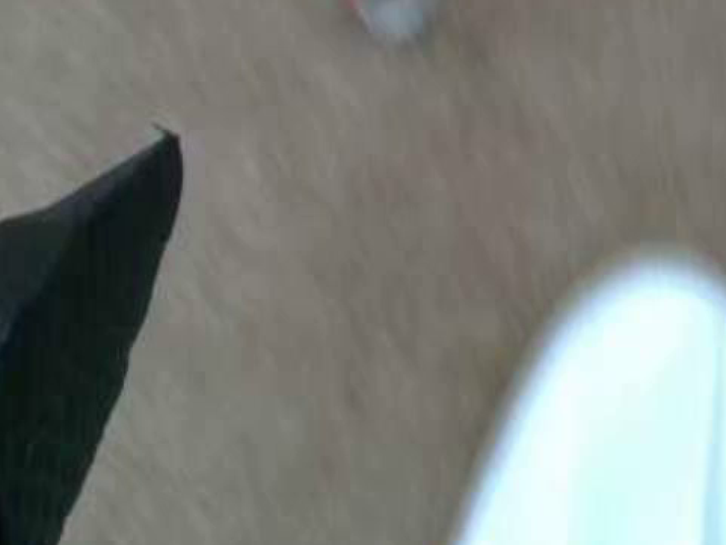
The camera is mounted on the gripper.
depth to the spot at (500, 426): 32.0 cm
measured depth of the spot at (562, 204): 35.3 cm
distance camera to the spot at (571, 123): 36.8 cm
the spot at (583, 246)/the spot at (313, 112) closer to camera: the spot at (583, 246)
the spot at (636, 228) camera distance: 34.2 cm
